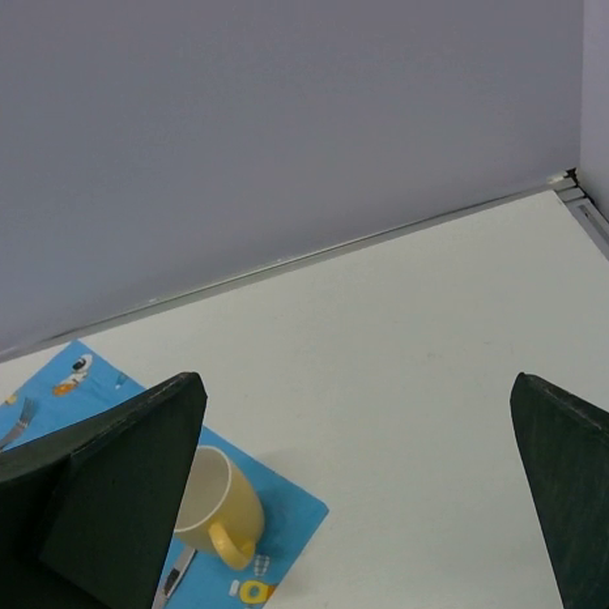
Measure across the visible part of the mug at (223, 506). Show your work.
Actual size ≈ 8.4 cm
Edges: (210, 553), (236, 467)
Size in pixels = √((236 − 210)² + (553 − 467)²) = 90 px
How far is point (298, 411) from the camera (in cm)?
60.5
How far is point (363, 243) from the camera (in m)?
0.785
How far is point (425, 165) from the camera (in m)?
0.731
